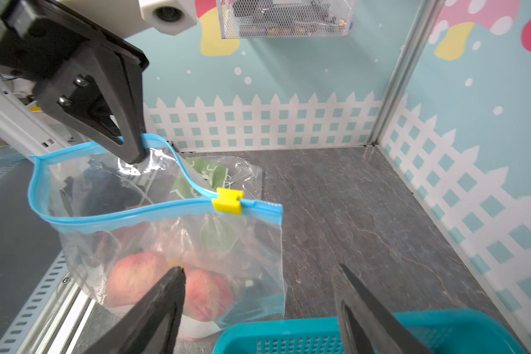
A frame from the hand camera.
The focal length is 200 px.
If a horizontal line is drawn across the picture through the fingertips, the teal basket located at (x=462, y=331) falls below it.
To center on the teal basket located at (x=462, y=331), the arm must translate right.
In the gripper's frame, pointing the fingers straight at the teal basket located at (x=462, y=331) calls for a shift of 25.9 centimetres right and 19.3 centimetres down.
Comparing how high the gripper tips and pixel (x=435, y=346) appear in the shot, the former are higher.
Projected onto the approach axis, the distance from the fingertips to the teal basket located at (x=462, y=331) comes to 7.9 centimetres.
